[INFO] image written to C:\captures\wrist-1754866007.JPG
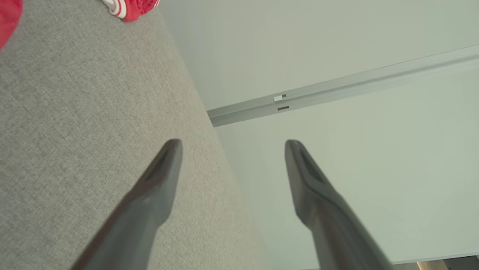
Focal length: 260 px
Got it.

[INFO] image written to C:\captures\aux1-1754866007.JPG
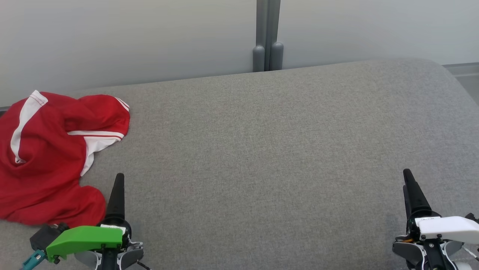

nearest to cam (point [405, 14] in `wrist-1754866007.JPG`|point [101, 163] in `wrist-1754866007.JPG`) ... point [101, 163] in `wrist-1754866007.JPG`
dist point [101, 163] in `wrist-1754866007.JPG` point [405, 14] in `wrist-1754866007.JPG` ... 73.4 cm
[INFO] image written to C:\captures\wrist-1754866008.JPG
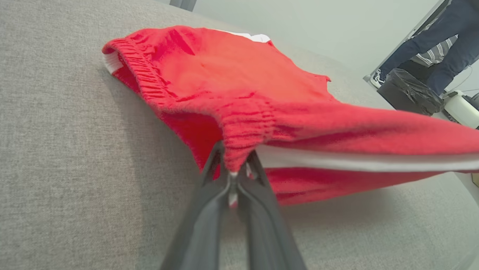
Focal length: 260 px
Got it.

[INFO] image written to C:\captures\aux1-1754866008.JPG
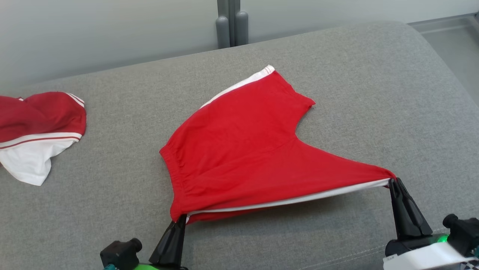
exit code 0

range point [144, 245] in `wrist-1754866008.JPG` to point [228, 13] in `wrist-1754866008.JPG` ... 76.9 cm
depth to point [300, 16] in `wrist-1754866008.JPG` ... 88.6 cm
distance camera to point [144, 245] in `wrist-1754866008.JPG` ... 14.2 cm
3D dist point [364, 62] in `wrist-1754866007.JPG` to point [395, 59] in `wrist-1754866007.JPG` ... 7.8 cm
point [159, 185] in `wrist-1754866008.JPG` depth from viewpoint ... 16.7 cm
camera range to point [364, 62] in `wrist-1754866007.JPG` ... 70.2 cm
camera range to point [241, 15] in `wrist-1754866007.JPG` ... 64.4 cm
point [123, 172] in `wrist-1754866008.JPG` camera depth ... 15.9 cm
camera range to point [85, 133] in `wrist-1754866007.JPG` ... 18.0 cm
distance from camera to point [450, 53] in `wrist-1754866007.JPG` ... 67.2 cm
